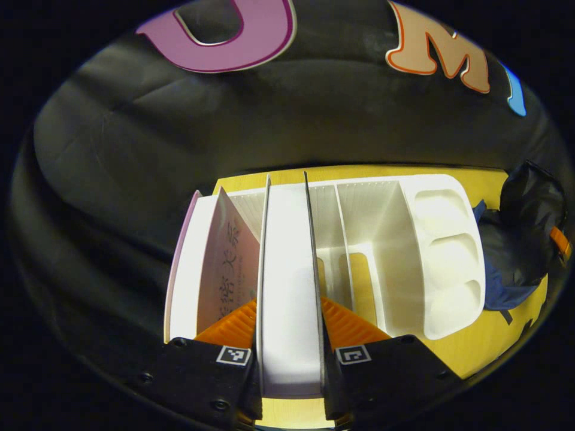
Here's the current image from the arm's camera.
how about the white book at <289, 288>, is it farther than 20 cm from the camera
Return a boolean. false
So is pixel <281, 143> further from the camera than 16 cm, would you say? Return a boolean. true
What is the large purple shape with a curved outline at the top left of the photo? It looks like part of a large decorative letter.
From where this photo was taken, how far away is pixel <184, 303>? 9.4 cm
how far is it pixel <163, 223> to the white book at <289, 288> 47.6 cm
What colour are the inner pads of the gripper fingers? Orange
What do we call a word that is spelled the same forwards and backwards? A word that reads the same in both directions is called a palindrome.
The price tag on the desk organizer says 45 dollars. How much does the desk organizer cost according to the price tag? 45 dollars
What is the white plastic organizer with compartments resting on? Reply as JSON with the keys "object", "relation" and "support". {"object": "white plastic organizer", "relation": "on", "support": "yellow surface"}
